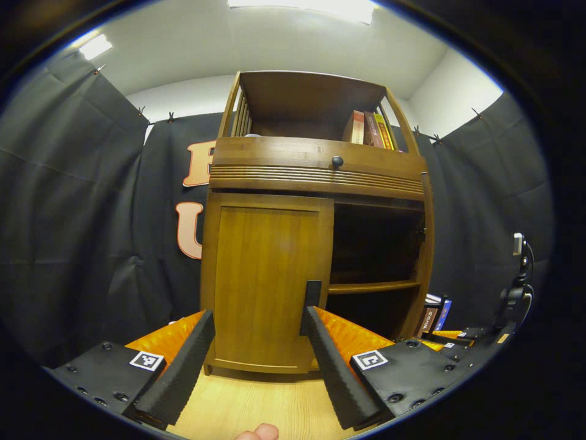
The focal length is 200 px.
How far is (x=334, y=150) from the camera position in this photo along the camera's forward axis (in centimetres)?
11.2

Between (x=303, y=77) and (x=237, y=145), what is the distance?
12.3 centimetres

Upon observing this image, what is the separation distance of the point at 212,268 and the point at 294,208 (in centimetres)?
6.1

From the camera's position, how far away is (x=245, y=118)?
0.181 m

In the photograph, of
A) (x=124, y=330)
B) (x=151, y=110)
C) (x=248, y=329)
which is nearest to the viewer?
(x=248, y=329)

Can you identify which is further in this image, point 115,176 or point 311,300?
point 115,176

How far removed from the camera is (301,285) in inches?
4.13

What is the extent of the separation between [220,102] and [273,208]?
0.921 ft

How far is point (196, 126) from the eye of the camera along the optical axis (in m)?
0.233

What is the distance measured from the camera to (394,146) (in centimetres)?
15.0

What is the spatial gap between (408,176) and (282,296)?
0.388ft

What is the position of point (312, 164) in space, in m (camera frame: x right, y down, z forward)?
(0.012, -0.037, 0.109)

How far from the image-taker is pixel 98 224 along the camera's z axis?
0.138 meters

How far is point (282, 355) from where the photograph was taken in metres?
0.098

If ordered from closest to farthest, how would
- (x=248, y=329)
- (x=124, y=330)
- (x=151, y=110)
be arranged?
(x=248, y=329), (x=124, y=330), (x=151, y=110)

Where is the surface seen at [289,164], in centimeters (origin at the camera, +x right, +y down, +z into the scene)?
(-0.1, -3.6, 10.8)

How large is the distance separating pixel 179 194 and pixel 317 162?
198 millimetres

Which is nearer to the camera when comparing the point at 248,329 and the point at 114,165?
the point at 248,329

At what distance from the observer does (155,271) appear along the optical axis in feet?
0.677

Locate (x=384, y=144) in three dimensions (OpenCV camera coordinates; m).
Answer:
(0.086, -0.076, 0.152)

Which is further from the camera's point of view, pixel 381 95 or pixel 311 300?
pixel 381 95

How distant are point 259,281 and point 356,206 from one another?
0.076m

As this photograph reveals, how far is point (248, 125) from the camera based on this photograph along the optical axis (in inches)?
8.08
